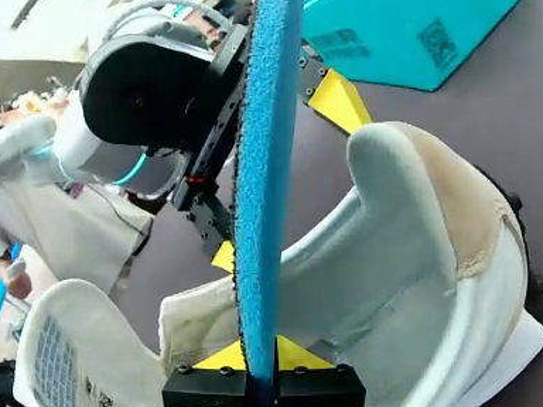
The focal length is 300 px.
how far away is the point at (x=238, y=393) from the camera in this shot
[A] 0.113 m [B] 0.369 m [C] 0.063 m [D] 0.205 m
C
how far away is the point at (x=429, y=168) from the camera in this shot
[A] 0.030 m [B] 0.064 m
B
how far away is the point at (x=127, y=92) from the camera in this shot
[A] 0.295 m [B] 0.074 m [C] 0.147 m
C
how far away is the point at (x=301, y=270) from the camera in this shot
[A] 0.087 m [B] 0.132 m [C] 0.199 m
B
how far away is the point at (x=330, y=393) from the camera in this shot
[A] 0.066 m [B] 0.021 m [C] 0.037 m
A
how far away is the point at (x=193, y=399) from the camera in this shot
[A] 0.014 m [B] 0.062 m [C] 0.029 m [D] 0.007 m
B
Where along the depth axis is the point at (x=342, y=325), counting from the camera?
[A] 0.316 m [B] 0.152 m
B
